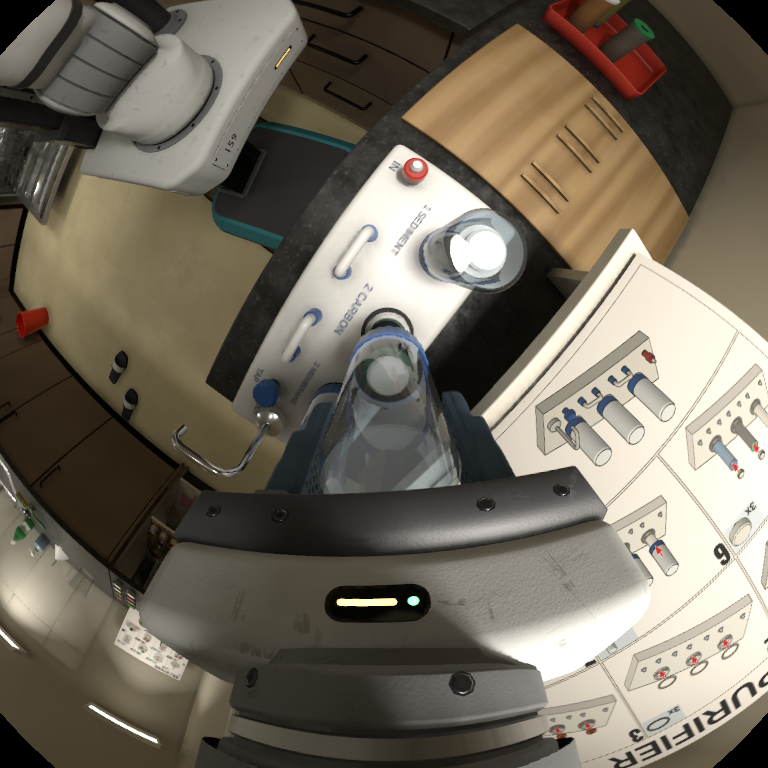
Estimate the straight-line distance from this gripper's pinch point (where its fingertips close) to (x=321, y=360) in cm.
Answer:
21.1

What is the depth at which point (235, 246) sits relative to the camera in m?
1.107

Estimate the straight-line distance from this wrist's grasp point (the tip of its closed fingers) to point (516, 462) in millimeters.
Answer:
98

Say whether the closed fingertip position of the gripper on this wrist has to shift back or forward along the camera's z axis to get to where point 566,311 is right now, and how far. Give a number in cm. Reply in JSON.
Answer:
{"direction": "forward", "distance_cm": 2.3}

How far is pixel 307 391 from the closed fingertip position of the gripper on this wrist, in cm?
22.9

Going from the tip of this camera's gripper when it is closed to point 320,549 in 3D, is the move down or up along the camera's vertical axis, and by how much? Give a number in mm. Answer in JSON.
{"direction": "down", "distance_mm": 20}

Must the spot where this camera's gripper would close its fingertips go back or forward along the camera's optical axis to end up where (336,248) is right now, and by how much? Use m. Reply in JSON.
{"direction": "forward", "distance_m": 0.143}

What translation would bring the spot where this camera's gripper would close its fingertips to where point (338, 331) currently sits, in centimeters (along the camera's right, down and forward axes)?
(-5.4, -7.6, 17.8)

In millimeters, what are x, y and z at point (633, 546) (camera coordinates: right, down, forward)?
(143, 93, 115)

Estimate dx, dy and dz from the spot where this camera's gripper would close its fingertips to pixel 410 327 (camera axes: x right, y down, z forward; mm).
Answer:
(27, -79, 172)

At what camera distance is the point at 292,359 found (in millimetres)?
334

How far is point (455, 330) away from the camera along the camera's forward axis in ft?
1.267

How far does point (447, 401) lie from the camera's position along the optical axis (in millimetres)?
147

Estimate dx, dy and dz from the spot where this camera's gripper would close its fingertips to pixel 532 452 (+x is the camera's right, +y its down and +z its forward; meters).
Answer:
(0.096, 0.030, 0.020)

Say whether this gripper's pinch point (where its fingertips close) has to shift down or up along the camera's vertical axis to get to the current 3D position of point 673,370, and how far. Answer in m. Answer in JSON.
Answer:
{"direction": "up", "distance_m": 0.024}

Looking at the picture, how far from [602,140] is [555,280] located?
0.248 meters

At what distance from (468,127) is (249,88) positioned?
28.9 centimetres

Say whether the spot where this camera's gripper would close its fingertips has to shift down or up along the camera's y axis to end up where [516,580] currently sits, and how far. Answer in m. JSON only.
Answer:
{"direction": "down", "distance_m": 0.021}

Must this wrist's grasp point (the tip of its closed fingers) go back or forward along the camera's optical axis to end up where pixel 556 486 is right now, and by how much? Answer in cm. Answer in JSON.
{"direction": "back", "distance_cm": 9.7}

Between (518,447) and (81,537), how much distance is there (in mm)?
1711
